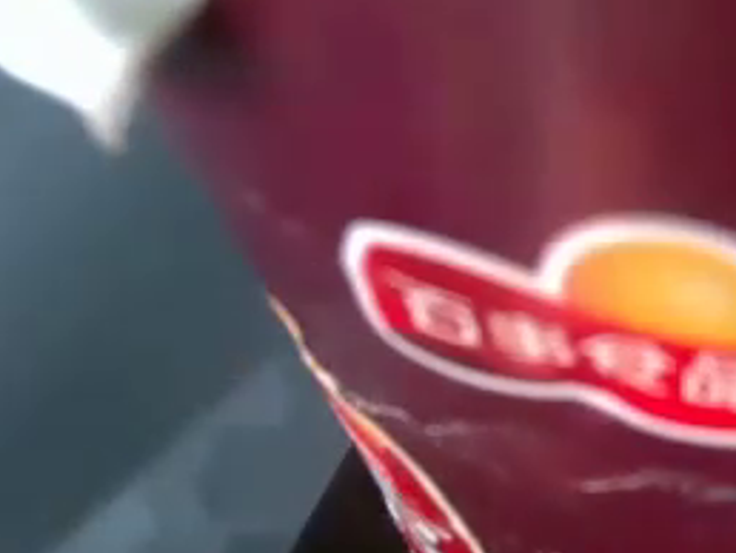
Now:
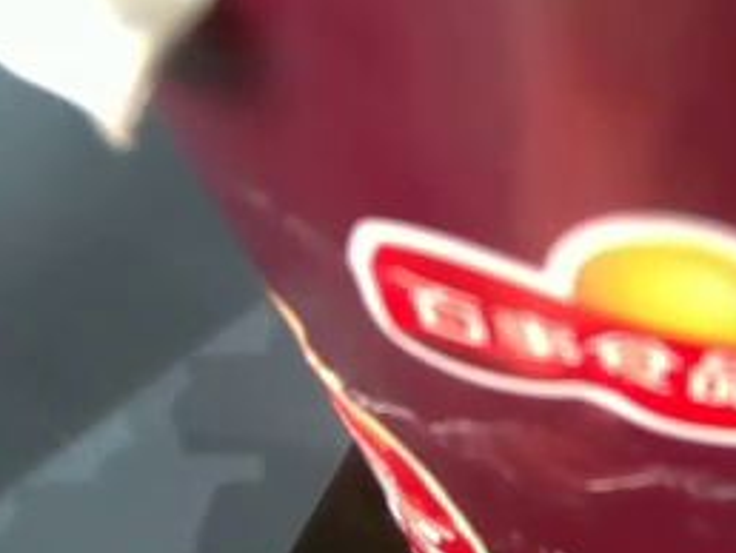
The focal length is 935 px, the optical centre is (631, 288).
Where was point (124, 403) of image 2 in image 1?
[141, 479]
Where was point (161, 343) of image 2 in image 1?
[172, 422]
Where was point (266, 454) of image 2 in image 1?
[273, 519]
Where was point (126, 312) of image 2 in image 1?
[140, 394]
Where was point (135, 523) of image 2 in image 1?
out of view
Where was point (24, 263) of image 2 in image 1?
[44, 355]
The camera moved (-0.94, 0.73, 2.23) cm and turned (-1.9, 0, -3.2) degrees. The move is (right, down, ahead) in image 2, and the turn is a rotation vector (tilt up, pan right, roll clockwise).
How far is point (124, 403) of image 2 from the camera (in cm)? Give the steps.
Same point in image 1: (141, 479)
Lens distortion: small
With the camera's turn undone = (141, 479) rotated by (1.9, 0, 3.2) degrees = (135, 420)
Disparity in y = 420 - 403 = 17 px
Pixels from centre = 420 - 288 = 132 px
Depth = (focal length * move down - pixels from centre * move ahead) / disparity = (935 * 0.73 - 132 * 2.23) / 17 = (682.55 - 294.36) / 17 = 388.19 / 17 = 22.8 cm
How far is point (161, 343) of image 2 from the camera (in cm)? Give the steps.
Same point in image 1: (172, 422)
Lens distortion: small
With the camera's turn undone = (172, 422) rotated by (1.9, 0, 3.2) degrees = (168, 365)
Disparity in y = 365 - 343 = 22 px
Pixels from centre = 365 - 288 = 77 px
Depth = (focal length * move down - pixels from centre * move ahead) / disparity = (935 * 0.73 - 77 * 2.23) / 22 = (682.55 - 171.71) / 22 = 510.84 / 22 = 23.2 cm
